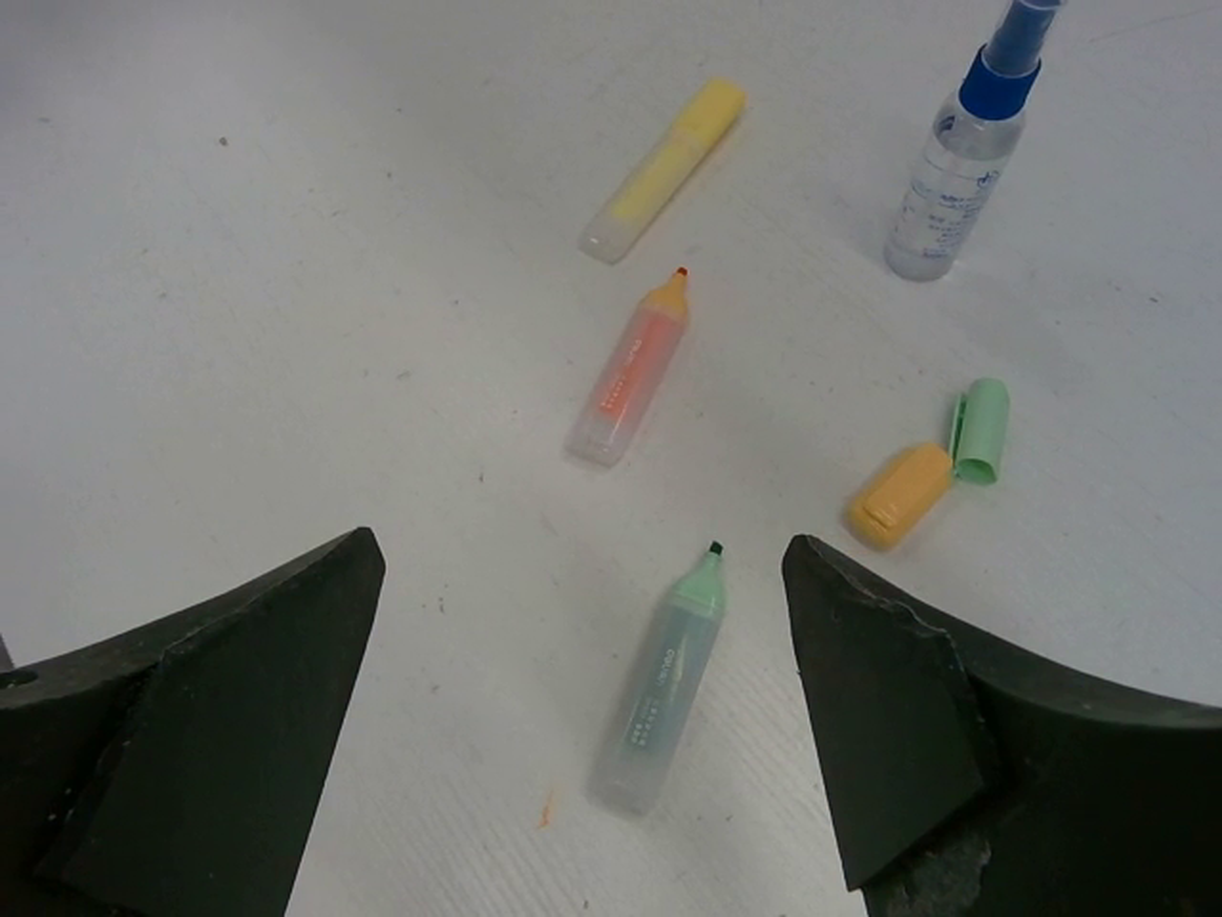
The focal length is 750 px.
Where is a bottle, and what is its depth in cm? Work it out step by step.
Position in the image: (978, 125)
Edge pixels: (938, 115), (1011, 153)
Apparent size = sqrt((1011 - 938)^2 + (153 - 115)^2) = 82 px
Real size ≈ 3.1 cm
Distance from the camera = focal length * real size / apparent size = 750 * 3.1 / 82 = 28.4 cm
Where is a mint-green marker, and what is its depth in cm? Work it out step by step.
Position in the image: (634, 768)
Edge pixels: (622, 804), (718, 543)
Apparent size = sqrt((718 - 622)^2 + (804 - 543)^2) = 278 px
Real size ≈ 10.4 cm
Distance from the camera = focal length * real size / apparent size = 750 * 10.4 / 278 = 28.1 cm
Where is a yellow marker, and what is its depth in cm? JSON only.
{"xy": [715, 106], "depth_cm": 37.7}
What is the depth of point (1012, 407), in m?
0.32
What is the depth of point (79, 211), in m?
0.41
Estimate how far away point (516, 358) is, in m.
0.35
